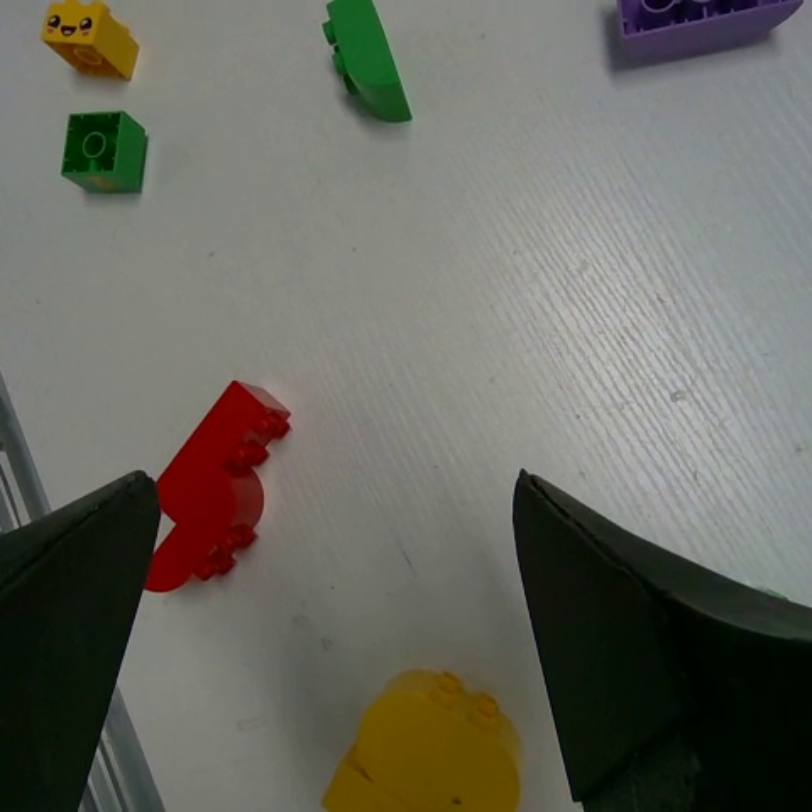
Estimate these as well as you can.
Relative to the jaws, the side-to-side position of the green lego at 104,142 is 12.4 cm left.
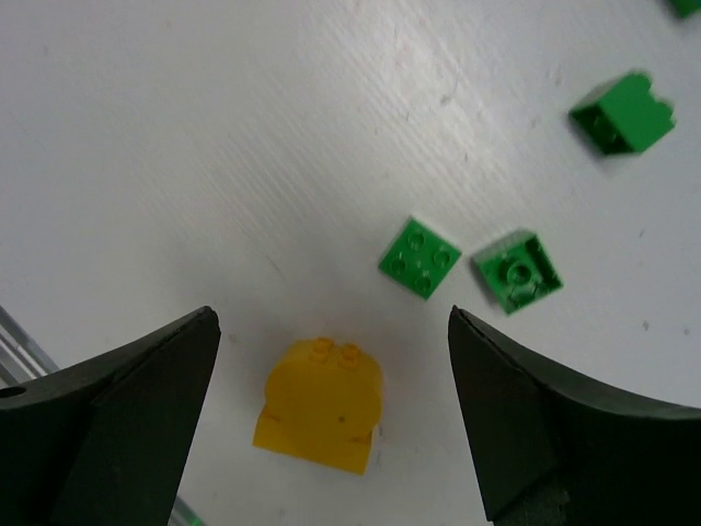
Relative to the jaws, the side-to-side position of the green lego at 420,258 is 4.1 cm right.
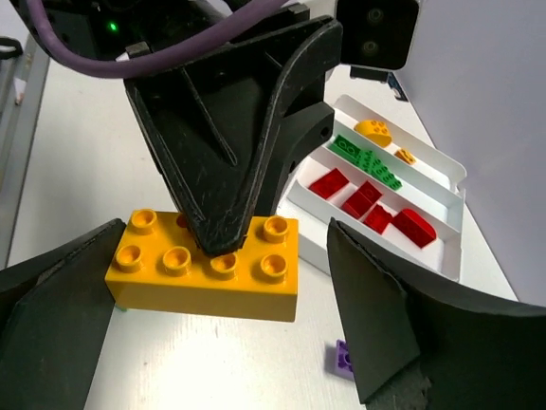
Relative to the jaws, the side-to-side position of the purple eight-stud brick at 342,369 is 11.4 cm right.
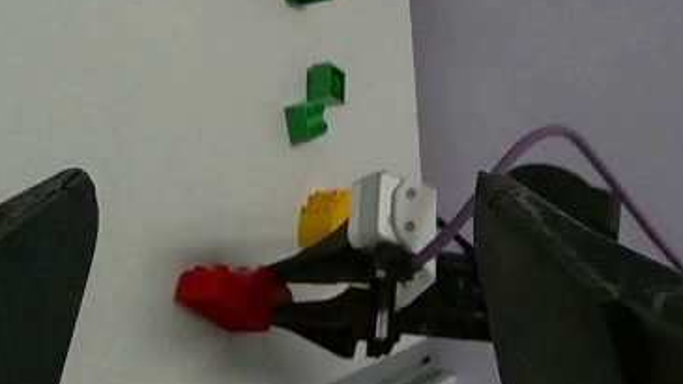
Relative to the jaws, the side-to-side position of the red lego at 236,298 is 4.2 cm left.
